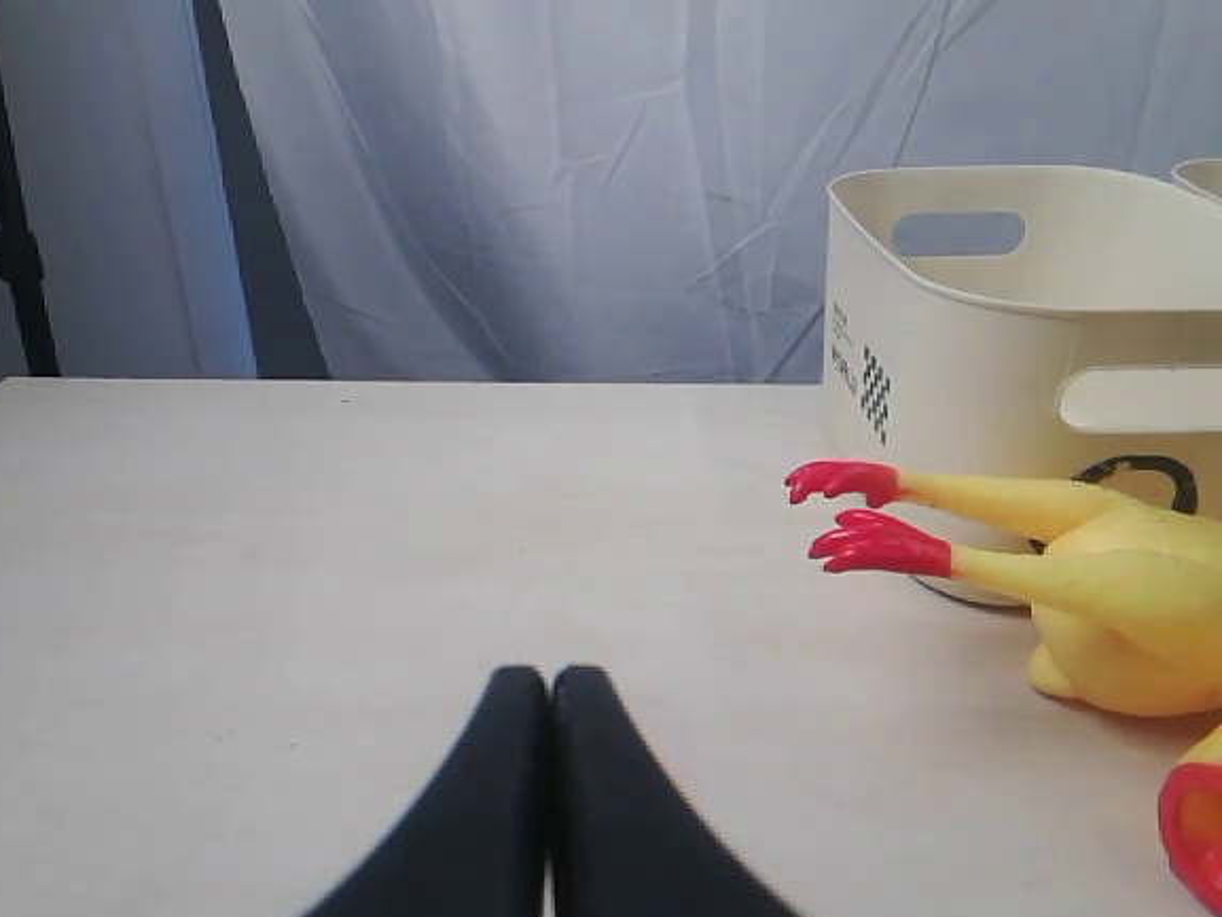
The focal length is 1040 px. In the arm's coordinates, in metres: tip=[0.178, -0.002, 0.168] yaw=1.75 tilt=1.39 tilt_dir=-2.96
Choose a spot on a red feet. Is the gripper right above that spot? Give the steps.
Red feet: at (829, 477)
Spot straight below the gripper: below the picture
Gap right in the picture ≈ 0.106 m
Gap up in the picture ≈ 0.246 m
Picture right, in the arm's axes = (cos(yaw), sin(yaw)) = (cos(1.75), sin(1.75)) = (-0.178, 0.984)
Picture up, in the arm's axes = (-sin(yaw), cos(yaw)) = (-0.984, -0.178)
Move = gap right × picture right + gap up × picture up = 0.106 × (-0.178, 0.984) + 0.246 × (-0.984, -0.178) = (-0.261, 0.061) m
New position = tip + move = (0.178, -0.002) + (-0.261, 0.061) = (-0.083, 0.059) m
Distance to move = √((-0.261)² + 0.061²) = 0.268 m
Lined up (within 0.02 m)? 0.268 ≥ 0.02, so no
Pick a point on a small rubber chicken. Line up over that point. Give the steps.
Small rubber chicken: at (1121, 591)
Spot straight below the gripper: below the picture
Gap right in the picture ≈ 0.191 m
Gap up in the picture ≈ 0.193 m
Picture right, in the arm's axes = (cos(yaw), sin(yaw)) = (cos(1.75), sin(1.75)) = (-0.178, 0.984)
Picture up, in the arm's axes = (-sin(yaw), cos(yaw)) = (-0.984, -0.178)
Move = gap right × picture right + gap up × picture up = 0.191 × (-0.178, 0.984) + 0.193 × (-0.984, -0.178) = (-0.224, 0.154) m
New position = tip + move = (0.178, -0.002) + (-0.224, 0.154) = (-0.046, 0.152) m
Distance to move = √((-0.224)² + 0.154²) = 0.272 m
Lined up to begin with (within 0.02 m)? 0.272 ≥ 0.02, so no
